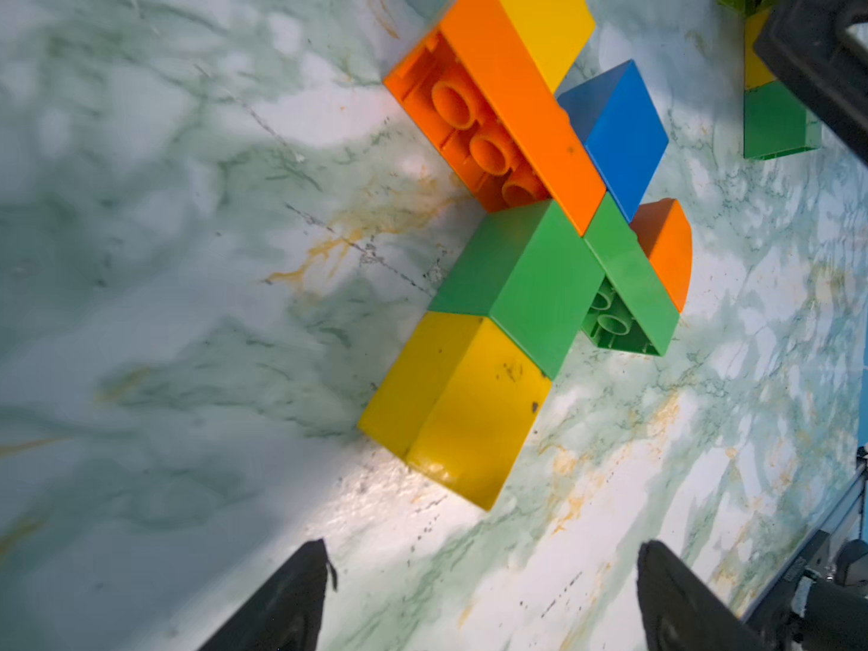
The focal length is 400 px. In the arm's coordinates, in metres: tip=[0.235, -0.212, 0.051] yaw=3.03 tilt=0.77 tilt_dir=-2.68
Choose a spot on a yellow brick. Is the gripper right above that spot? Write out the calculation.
Yellow brick: at (457, 401)
Spot straight below the gripper: (395, 500)
Gap right in the picture: about 0.004 m
Gap up in the picture: about 0.035 m
Picture right, in the arm's axes = (cos(yaw), sin(yaw)) = (cos(3.03), sin(3.03)) = (-0.994, 0.111)
Picture up, in the arm's axes = (-sin(yaw), cos(yaw)) = (-0.111, -0.994)
Move = gap right * picture right + gap up * picture up = 0.004 * (-0.994, 0.111) + 0.035 * (-0.111, -0.994) = (-0.008, -0.034) m
Goal = tip + move = (0.235, -0.212) + (-0.008, -0.034) = (0.227, -0.246) m
Length of the move = sqrt((-0.008)^2 + (-0.034)^2) = 0.035 m
Lined up (within 0.02 m)? 0.035 >= 0.02, so no
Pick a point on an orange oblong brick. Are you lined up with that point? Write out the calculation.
Orange oblong brick: at (469, 88)
Spot straight below the gripper: (395, 500)
Gap right in the picture: about 0.011 m
Gap up in the picture: about 0.109 m
Picture right, in the arm's axes = (cos(yaw), sin(yaw)) = (cos(3.03), sin(3.03)) = (-0.994, 0.111)
Picture up, in the arm's axes = (-sin(yaw), cos(yaw)) = (-0.111, -0.994)
Move = gap right * picture right + gap up * picture up = 0.011 * (-0.994, 0.111) + 0.109 * (-0.111, -0.994) = (-0.023, -0.107) m
Goal = tip + move = (0.235, -0.212) + (-0.023, -0.107) = (0.212, -0.319) m
Length of the move = sqrt((-0.023)^2 + (-0.107)^2) = 0.109 m
Lined up (within 0.02 m)? 0.109 >= 0.02, so no
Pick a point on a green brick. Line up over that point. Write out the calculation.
Green brick: at (525, 277)
Spot straight below the gripper: (395, 500)
Gap right in the picture: about 0.026 m
Gap up in the picture: about 0.064 m
Picture right, in the arm's axes = (cos(yaw), sin(yaw)) = (cos(3.03), sin(3.03)) = (-0.994, 0.111)
Picture up, in the arm's axes = (-sin(yaw), cos(yaw)) = (-0.111, -0.994)
Move = gap right * picture right + gap up * picture up = 0.026 * (-0.994, 0.111) + 0.064 * (-0.111, -0.994) = (-0.033, -0.061) m
Goal = tip + move = (0.235, -0.212) + (-0.033, -0.061) = (0.202, -0.273) m
Length of the move = sqrt((-0.033)^2 + (-0.061)^2) = 0.069 m
Lined up to begin with (within 0.02 m)? 0.069 >= 0.02, so no
